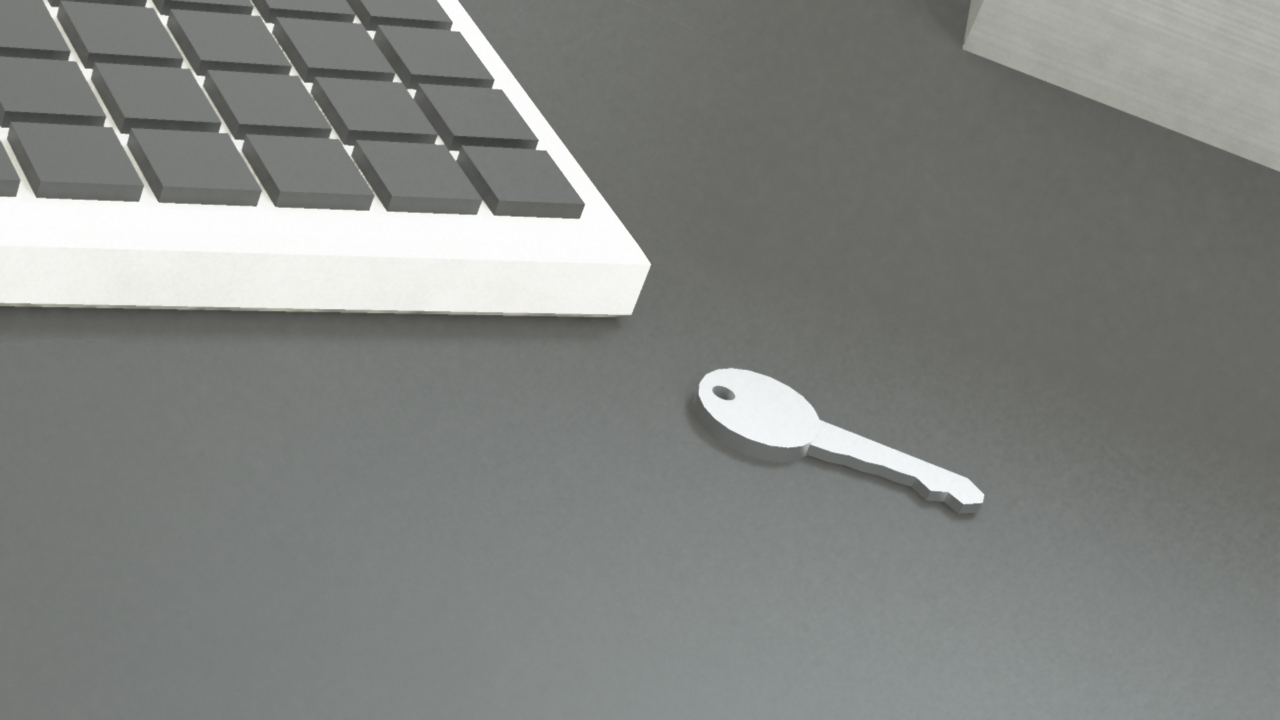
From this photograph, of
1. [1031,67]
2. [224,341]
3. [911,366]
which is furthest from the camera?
[1031,67]

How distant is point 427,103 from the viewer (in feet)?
1.59

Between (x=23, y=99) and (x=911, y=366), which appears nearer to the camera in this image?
(x=23, y=99)

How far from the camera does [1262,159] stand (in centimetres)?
62.2

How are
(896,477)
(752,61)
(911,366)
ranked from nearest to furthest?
(896,477) < (911,366) < (752,61)

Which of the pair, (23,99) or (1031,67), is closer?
(23,99)

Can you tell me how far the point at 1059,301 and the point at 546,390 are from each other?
125 millimetres

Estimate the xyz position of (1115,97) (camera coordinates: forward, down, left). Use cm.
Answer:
(62.1, -5.6, -10.1)

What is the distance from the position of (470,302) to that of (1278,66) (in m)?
0.23

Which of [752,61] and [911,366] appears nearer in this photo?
[911,366]

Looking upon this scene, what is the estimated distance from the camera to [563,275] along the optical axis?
1.533ft

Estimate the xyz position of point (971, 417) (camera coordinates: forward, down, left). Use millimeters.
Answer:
(492, 10, -56)

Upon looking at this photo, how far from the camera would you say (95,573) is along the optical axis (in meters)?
0.38

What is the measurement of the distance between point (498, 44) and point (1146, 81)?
15.0 centimetres

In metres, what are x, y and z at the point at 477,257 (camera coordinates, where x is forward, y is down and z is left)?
(0.457, -0.016, 0.025)

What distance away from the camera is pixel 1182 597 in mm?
467

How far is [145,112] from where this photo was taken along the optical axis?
451mm

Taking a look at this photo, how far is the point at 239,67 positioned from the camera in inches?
18.70

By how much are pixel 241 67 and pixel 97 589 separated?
0.403ft

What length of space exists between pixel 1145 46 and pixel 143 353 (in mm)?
266

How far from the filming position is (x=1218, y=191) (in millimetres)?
603

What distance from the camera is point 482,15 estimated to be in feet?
1.83
